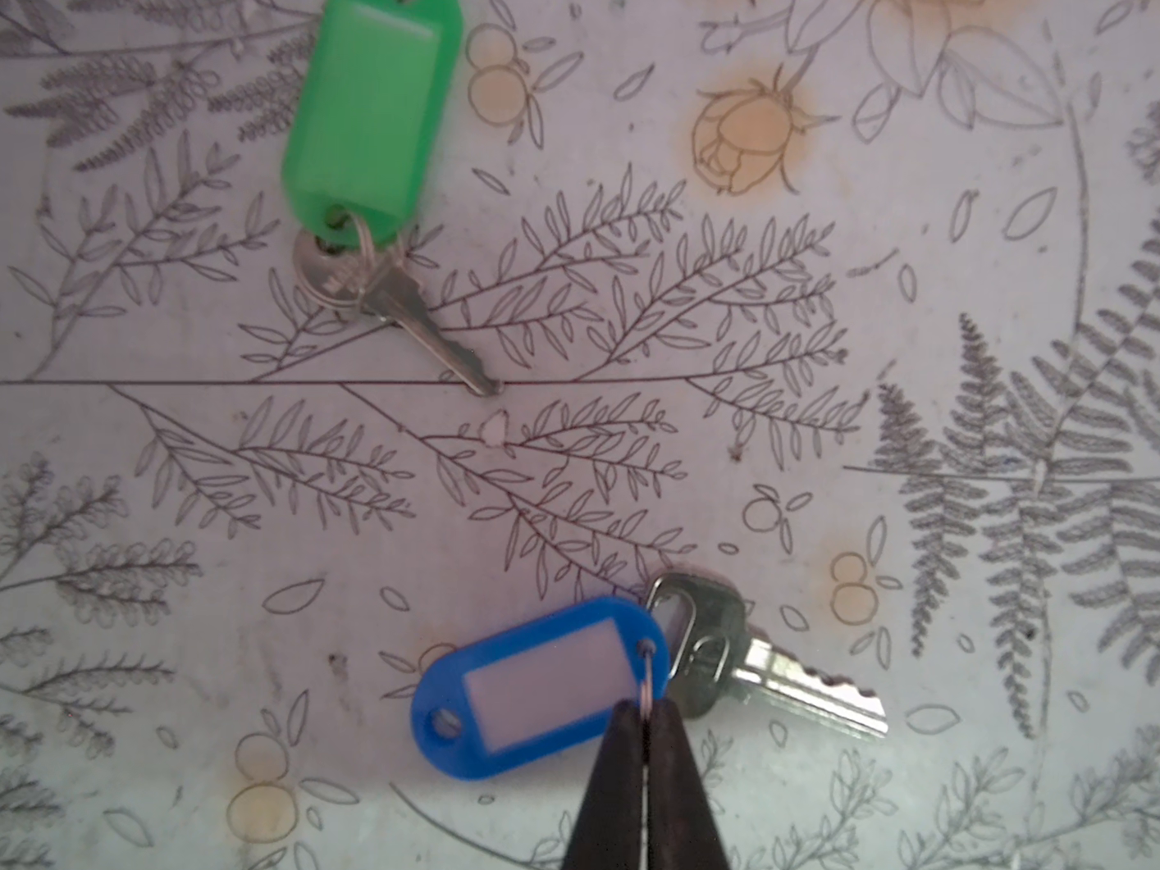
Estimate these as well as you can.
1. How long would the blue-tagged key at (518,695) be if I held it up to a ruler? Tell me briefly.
Around 4.9 cm long.
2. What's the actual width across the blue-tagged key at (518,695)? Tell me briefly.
Best guess: 2.2 cm.
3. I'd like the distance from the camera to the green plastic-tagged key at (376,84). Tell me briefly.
The camera is 9.5 cm from the green plastic-tagged key at (376,84).
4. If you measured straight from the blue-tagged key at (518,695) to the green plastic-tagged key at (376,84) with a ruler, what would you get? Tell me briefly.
That's roughly 10.4 cm.
